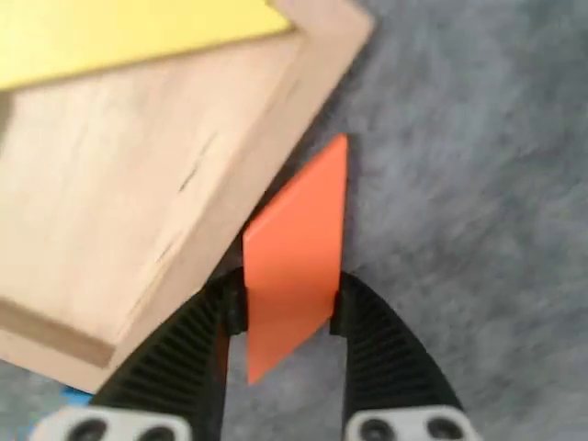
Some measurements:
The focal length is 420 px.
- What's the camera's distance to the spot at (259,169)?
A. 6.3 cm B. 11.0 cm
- B
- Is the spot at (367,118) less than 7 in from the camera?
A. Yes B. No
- A
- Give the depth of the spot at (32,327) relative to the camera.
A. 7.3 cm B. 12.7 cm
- B
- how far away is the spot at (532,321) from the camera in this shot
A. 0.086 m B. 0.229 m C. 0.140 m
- C
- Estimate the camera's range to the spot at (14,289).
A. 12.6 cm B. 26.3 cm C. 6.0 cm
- A
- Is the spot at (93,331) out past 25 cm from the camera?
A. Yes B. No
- B
